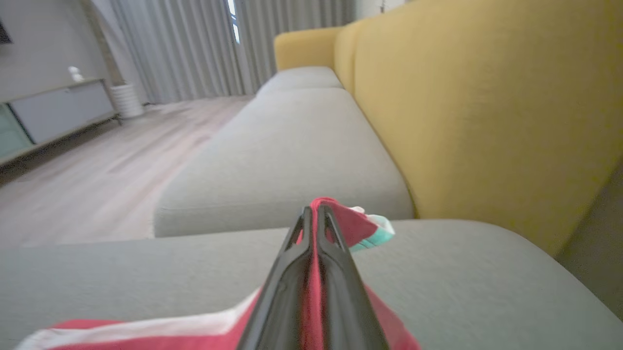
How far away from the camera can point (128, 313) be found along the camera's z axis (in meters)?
0.236

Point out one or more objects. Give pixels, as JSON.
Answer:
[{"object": "red garment", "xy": [351, 226]}]

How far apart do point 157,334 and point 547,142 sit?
532 mm

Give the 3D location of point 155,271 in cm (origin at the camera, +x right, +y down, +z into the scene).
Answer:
(-18.9, 9.4, 28.6)

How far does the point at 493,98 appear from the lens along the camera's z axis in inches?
12.82

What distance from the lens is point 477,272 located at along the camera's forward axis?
257 mm

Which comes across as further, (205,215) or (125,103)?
(125,103)

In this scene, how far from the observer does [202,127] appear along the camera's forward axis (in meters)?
2.164

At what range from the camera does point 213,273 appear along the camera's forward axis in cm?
27.6

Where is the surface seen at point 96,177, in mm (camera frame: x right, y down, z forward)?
(-1355, -108, 1465)

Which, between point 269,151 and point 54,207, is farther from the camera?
point 54,207

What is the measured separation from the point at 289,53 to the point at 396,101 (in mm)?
2131

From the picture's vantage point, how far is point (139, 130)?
90.69 inches

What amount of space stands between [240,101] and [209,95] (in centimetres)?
71.9

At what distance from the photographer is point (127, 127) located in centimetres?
244.8

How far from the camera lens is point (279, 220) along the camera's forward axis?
1.537 ft

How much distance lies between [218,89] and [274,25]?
111.5 cm

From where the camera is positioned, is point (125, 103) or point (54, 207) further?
point (125, 103)
